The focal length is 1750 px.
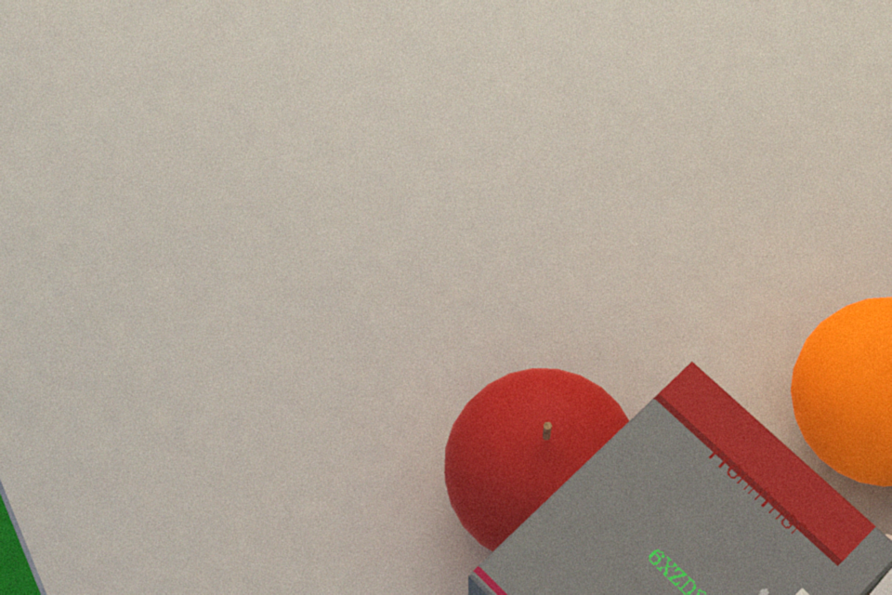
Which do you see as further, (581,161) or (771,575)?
(581,161)

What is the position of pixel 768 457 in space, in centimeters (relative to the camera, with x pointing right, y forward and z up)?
(7.1, 38.5, -3.5)

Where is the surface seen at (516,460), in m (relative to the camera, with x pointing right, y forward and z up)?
(0.022, 0.551, -0.051)

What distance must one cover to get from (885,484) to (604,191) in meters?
0.153

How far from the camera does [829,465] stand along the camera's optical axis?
591 millimetres

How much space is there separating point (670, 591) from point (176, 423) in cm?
28.6

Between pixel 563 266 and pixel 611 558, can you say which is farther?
pixel 563 266

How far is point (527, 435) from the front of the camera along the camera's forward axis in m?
0.553

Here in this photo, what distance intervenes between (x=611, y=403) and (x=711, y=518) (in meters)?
0.190

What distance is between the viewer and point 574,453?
0.551 m

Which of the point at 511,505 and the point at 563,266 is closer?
the point at 511,505

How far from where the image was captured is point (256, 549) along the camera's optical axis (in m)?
0.601

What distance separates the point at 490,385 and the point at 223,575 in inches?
4.48

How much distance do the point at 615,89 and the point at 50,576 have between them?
277 mm

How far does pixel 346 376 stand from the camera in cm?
62.7

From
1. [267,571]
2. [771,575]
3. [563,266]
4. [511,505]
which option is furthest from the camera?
[563,266]

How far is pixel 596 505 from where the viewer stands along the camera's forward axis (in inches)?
15.00

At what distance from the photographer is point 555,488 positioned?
549mm

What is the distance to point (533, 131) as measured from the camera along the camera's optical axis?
0.666 meters

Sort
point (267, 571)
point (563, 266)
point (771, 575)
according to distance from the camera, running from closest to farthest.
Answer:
point (771, 575) < point (267, 571) < point (563, 266)

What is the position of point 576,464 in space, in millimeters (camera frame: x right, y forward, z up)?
(41, 551, -52)

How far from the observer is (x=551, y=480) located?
0.549 m
